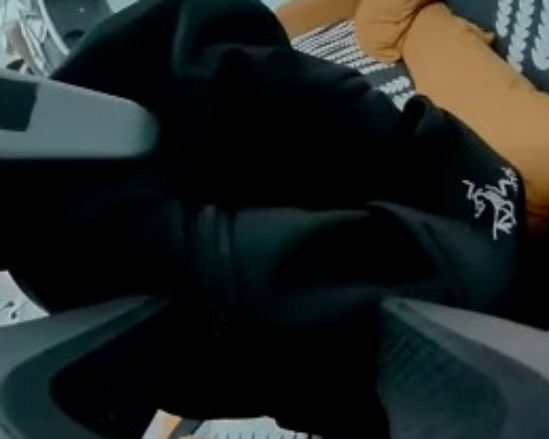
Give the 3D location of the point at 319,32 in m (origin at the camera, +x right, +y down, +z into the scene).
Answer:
(0.187, -0.760, 1.163)

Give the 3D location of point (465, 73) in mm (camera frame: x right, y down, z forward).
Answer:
(284, -204, 396)

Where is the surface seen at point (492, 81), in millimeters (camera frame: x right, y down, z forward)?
(287, -167, 343)

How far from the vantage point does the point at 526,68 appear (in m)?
0.34

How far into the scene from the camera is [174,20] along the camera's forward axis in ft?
0.42

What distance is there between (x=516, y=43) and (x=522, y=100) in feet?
0.47

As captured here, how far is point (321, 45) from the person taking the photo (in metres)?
1.05

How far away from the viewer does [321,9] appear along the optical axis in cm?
111.8

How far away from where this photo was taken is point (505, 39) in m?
0.38

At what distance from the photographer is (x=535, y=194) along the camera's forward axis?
273 mm

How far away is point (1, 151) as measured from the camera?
0.09 meters

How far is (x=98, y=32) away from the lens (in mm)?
121

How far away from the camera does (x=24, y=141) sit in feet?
0.31
